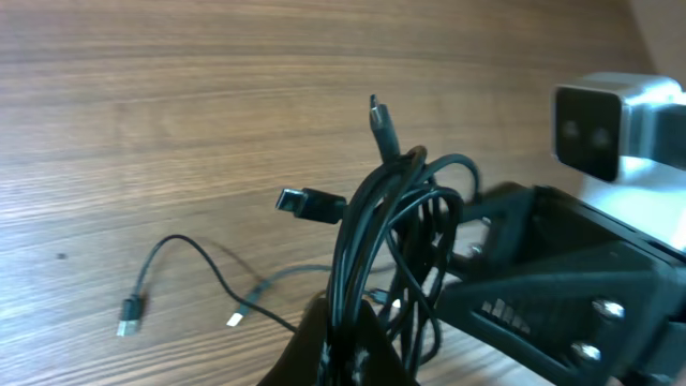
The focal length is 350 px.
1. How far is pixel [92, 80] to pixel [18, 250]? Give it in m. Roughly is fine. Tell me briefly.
distance from pixel [92, 80] to pixel [18, 250] is roughly 0.16 m
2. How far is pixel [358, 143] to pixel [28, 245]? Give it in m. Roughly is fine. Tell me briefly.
distance from pixel [358, 143] to pixel [28, 245] is roughly 0.32 m
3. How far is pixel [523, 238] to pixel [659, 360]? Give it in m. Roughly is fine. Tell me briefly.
distance from pixel [523, 238] to pixel [659, 360] is roughly 0.07 m
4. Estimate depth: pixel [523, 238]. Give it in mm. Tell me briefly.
The z-distance from the camera to pixel [523, 238] is 188 mm.
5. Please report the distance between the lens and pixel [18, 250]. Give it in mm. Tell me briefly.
The range from the camera to pixel [18, 250] is 271 mm.
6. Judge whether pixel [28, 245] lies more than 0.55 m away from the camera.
nope
